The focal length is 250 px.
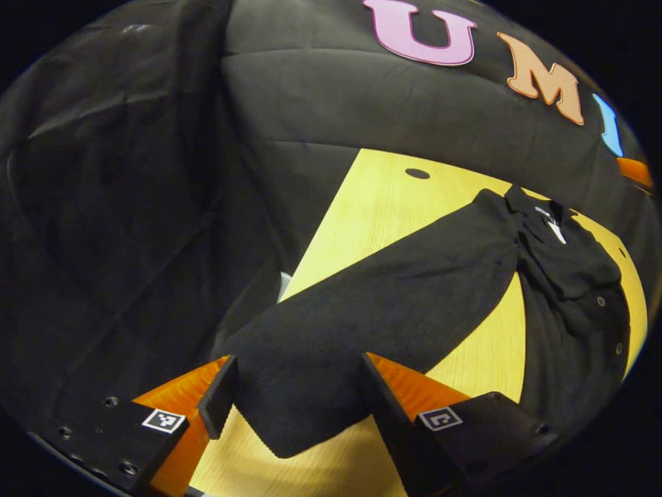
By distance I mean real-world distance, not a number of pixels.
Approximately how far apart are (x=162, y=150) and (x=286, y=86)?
38.3 centimetres

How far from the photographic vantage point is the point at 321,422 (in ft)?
0.371

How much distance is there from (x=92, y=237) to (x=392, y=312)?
0.477 meters

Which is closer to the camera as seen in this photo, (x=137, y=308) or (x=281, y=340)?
(x=281, y=340)

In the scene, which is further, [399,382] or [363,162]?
[363,162]

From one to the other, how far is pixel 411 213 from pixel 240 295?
25.33 inches

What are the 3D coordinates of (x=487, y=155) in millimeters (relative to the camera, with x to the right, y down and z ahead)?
(454, -298, 530)

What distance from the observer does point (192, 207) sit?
51.7 cm

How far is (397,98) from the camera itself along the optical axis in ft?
1.625

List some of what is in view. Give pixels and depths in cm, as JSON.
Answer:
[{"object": "black garment", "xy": [422, 300], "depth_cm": 20.1}, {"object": "wooden table", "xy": [384, 201], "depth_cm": 37.0}]

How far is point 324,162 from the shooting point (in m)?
0.663

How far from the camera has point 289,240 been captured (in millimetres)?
904

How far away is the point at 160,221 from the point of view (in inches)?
16.81

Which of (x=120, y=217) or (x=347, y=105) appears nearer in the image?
(x=120, y=217)

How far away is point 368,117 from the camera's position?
55.3 cm

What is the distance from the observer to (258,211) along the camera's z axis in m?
0.798

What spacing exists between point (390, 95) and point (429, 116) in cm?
11.7

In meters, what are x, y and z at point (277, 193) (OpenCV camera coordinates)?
(-0.171, -0.207, 0.763)
